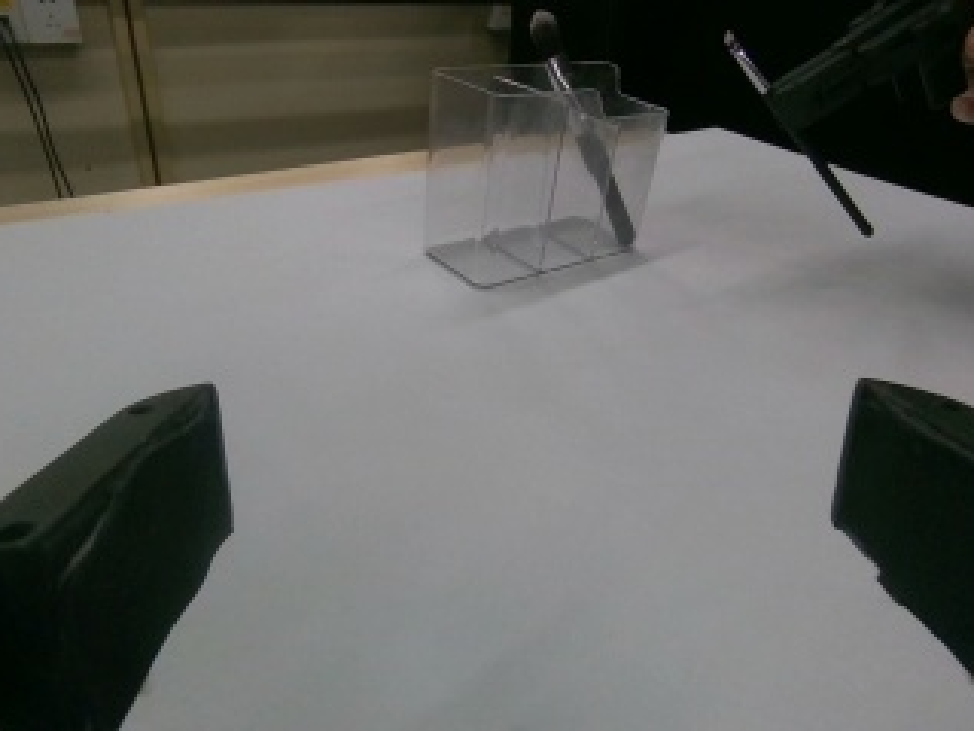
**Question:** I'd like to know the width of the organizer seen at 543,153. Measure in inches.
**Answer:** 5.2in

